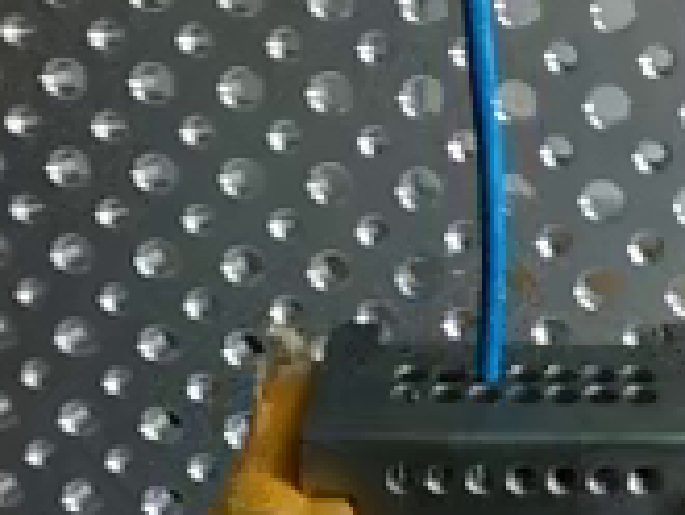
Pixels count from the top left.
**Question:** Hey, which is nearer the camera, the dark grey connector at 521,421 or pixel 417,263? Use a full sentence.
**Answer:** The dark grey connector at 521,421 and pixel 417,263 differ in depth, and the closer of them is the dark grey connector at 521,421.

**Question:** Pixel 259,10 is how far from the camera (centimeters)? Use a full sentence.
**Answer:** The depth of pixel 259,10 is 27.1 centimeters.

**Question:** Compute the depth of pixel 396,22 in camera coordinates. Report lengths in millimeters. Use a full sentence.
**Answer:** The depth of pixel 396,22 is 264 millimeters.

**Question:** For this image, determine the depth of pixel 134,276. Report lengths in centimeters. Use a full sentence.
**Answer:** Pixel 134,276 sits 29.4 centimeters from the camera.

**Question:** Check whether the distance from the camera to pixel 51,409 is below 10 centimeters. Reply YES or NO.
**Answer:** NO

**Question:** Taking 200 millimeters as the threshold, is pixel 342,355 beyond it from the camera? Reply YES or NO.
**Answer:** NO

